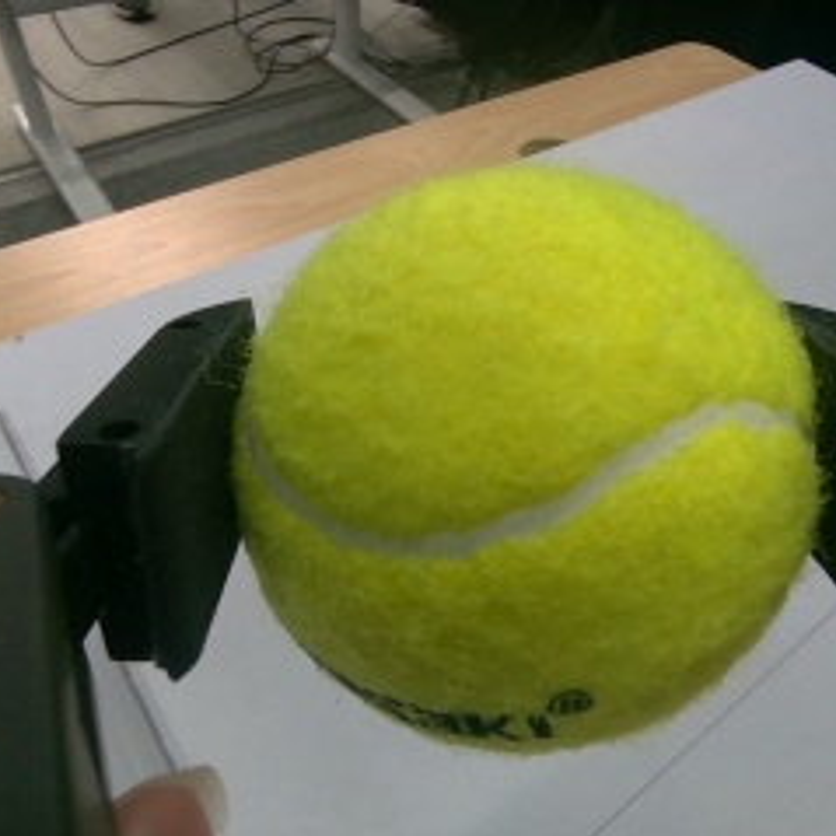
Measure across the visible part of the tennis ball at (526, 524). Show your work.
True size ≈ 5.2 cm
Edge pixels: (526, 166), (526, 750)
Apparent size = 750 − 166 = 584 px
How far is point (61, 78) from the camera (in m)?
1.855
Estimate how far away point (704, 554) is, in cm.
6.0
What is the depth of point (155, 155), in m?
1.668
